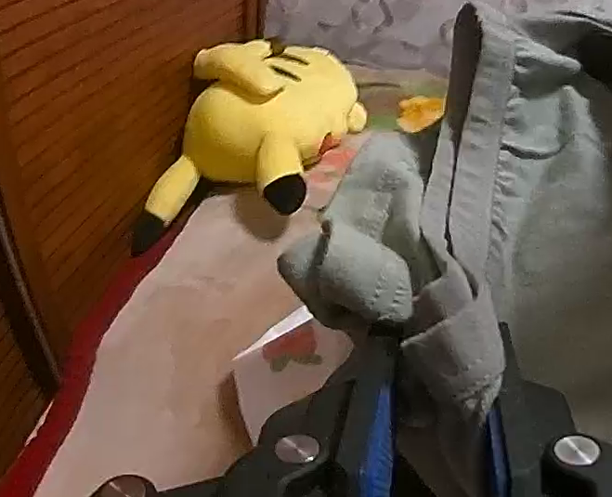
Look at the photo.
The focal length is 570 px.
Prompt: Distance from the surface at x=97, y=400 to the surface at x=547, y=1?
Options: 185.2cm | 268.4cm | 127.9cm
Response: 185.2cm

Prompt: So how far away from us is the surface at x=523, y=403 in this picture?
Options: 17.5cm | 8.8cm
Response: 8.8cm

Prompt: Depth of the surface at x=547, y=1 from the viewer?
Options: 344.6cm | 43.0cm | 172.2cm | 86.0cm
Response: 172.2cm

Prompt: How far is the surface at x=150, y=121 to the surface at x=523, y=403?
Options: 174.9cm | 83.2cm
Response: 83.2cm

